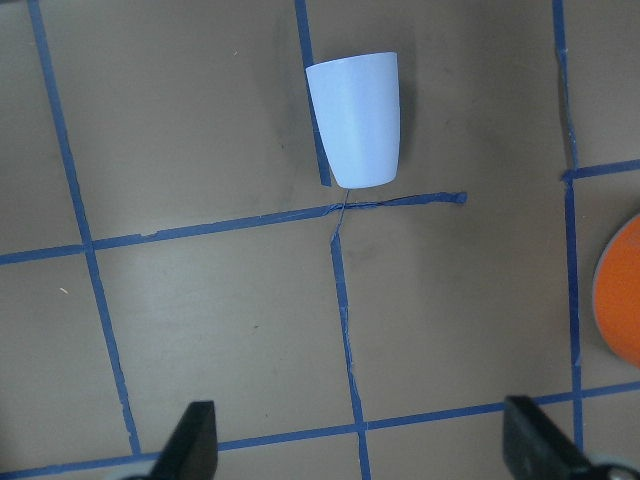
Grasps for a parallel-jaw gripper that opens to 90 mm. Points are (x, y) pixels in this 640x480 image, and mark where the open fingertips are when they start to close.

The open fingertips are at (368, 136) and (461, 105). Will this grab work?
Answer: No

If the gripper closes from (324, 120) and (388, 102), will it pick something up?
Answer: No

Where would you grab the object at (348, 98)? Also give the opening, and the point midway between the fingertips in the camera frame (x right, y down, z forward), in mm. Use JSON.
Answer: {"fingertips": [[308, 134], [408, 118]], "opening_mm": 90, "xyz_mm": [33, -103, 414]}

